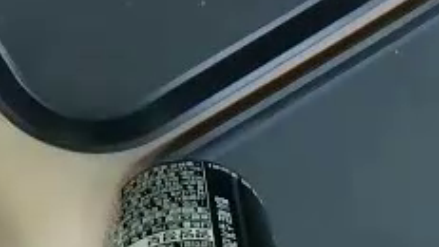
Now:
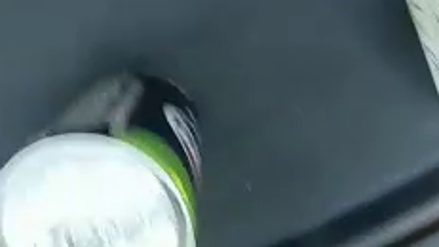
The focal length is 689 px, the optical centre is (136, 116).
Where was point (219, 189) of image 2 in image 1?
[179, 6]
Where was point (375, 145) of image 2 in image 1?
out of view
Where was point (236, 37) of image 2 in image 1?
out of view
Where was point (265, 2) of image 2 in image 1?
out of view
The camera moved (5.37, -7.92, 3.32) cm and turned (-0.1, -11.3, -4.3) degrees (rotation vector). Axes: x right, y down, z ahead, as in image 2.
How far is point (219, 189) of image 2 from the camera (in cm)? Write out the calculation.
In image 1: (179, 6)
Lens distortion: small
With the camera's turn undone = (179, 6) rotated by (0.1, 11.3, 4.3) degrees = (327, 10)
Disparity in y = 10 - 189 = -179 px
Pixels from centre = 10 - 116 = -106 px
Depth = (focal length * move down - pixels from centre * move ahead) / disparity = (689 * (-7.92) - (-106) * 3.32) / (-179) = (-5456.88 - (-351.92)) / (-179) = -5104.96 / (-179) = 28.5 cm
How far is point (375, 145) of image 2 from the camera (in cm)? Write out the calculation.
In image 1: out of view, so can't triangulate
Depth ≈ 27.3 cm
